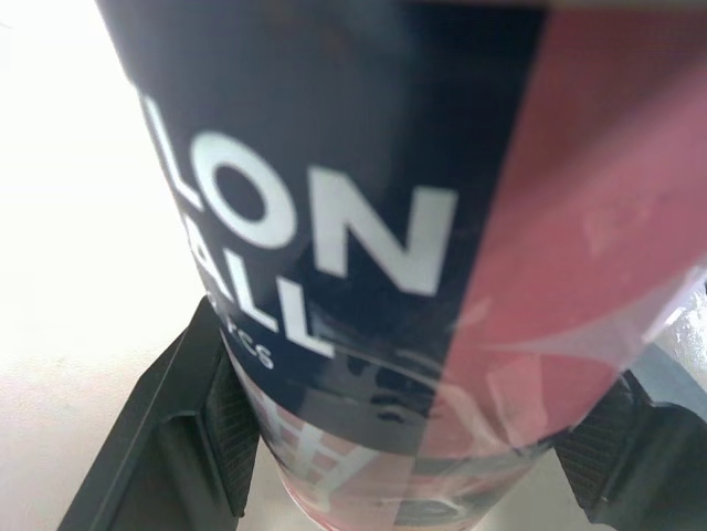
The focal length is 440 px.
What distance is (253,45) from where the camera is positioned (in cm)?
3.5

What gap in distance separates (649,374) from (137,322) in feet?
0.385

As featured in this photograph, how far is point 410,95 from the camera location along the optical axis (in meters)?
0.034

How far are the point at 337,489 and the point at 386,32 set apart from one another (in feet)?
0.200

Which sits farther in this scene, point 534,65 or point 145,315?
point 145,315

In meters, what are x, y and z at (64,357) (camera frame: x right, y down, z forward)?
(-0.075, 0.024, 0.112)

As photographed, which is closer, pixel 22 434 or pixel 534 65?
pixel 534 65

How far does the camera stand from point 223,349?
2.57 inches

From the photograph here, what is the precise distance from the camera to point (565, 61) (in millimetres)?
32

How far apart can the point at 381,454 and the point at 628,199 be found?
0.138ft

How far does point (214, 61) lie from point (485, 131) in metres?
0.024

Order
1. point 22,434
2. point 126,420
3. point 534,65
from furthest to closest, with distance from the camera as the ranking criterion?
1. point 22,434
2. point 126,420
3. point 534,65

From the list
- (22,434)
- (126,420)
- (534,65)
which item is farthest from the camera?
(22,434)

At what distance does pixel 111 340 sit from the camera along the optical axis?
0.116 m

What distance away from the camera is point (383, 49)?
0.107 feet

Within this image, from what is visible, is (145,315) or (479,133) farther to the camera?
(145,315)

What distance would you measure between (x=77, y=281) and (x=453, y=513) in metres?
0.113

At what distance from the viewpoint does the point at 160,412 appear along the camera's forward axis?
58 mm

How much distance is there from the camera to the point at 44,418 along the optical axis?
0.342ft

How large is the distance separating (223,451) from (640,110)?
6.5 centimetres

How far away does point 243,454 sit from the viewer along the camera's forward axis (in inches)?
2.70

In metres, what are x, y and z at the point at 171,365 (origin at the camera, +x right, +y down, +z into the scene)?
(-0.027, 0.014, 0.063)

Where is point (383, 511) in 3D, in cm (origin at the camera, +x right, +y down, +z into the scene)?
(0.4, 3.8, 6.7)
